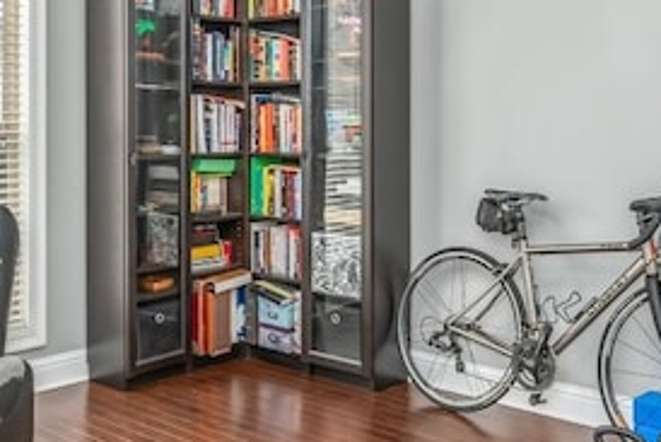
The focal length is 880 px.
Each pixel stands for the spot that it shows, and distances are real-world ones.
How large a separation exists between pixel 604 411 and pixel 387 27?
78.9 inches

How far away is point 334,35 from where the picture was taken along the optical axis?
449cm

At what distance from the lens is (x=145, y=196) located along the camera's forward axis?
14.7 ft

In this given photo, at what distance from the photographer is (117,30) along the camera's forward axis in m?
4.24

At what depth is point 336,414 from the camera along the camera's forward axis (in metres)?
4.15

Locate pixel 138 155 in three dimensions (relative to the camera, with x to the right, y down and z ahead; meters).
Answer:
(-0.97, -0.33, 4.37)

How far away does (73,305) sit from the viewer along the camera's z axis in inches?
177

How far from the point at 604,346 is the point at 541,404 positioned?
20.2 inches

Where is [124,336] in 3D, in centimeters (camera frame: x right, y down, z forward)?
(-103, 57, 436)

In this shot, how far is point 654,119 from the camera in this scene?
153 inches

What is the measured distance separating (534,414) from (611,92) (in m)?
1.50

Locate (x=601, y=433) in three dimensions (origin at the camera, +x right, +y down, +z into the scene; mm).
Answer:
(977, 762, 3470)

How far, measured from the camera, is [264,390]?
176 inches

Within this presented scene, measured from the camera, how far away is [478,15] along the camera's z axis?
4344mm

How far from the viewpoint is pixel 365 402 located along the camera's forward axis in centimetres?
434

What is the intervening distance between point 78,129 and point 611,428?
2802mm

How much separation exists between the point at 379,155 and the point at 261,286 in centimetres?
106

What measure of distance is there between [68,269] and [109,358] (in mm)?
498
